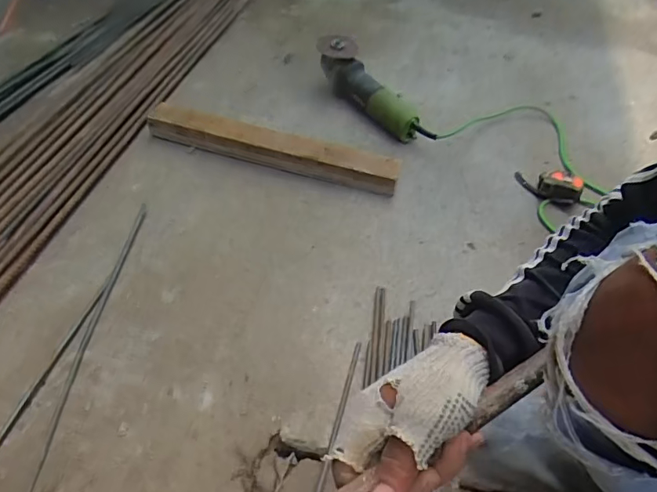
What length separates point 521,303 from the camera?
0.376m

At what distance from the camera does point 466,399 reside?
322 millimetres

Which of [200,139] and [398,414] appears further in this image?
[200,139]

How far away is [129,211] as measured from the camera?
754 mm

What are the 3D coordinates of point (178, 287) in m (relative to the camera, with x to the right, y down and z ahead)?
(-0.223, 0.061, 0.701)

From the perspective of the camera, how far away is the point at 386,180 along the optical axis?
796 mm

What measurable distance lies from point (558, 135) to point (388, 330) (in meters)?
0.591

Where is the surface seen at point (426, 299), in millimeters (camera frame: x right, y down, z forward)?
(145, 80, 702)

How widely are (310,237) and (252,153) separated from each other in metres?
0.193

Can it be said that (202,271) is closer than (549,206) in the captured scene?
Yes

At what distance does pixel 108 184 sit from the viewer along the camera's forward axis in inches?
31.08

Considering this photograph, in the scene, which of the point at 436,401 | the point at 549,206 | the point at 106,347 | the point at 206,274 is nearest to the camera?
the point at 436,401

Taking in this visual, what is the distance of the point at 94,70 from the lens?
3.217 feet

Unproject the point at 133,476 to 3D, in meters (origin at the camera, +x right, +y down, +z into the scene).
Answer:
(-0.222, 0.263, 0.536)

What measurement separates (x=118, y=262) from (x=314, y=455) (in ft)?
1.298

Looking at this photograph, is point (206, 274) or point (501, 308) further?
point (206, 274)

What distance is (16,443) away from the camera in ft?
1.812

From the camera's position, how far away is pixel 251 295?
2.248ft

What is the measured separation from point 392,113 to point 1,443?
2.524 feet

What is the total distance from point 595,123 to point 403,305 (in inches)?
25.70

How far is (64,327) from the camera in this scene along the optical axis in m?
0.653

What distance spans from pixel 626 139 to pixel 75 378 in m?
1.096

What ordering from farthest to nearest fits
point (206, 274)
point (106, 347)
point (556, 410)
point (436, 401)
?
1. point (206, 274)
2. point (106, 347)
3. point (436, 401)
4. point (556, 410)
